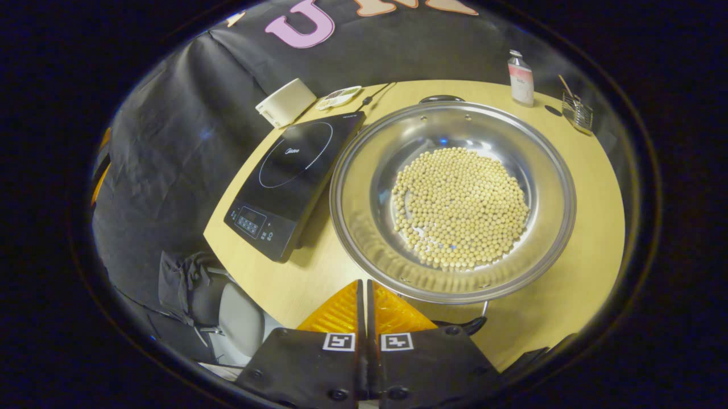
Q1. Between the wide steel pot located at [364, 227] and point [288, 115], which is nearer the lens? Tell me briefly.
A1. Looks like the wide steel pot located at [364, 227].

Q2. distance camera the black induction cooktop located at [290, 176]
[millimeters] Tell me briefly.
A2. The black induction cooktop located at [290, 176] sits about 293 mm away.

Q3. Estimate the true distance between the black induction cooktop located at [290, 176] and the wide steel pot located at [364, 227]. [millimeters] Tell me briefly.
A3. ~174 mm

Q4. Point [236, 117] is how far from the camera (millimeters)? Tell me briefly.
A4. Estimated at 597 mm.

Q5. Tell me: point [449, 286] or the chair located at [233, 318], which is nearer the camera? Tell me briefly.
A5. Point [449, 286] is closer to the camera.

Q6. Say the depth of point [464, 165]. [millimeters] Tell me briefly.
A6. 223 mm, roughly.

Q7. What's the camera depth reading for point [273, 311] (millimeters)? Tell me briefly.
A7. I'd say 232 mm.

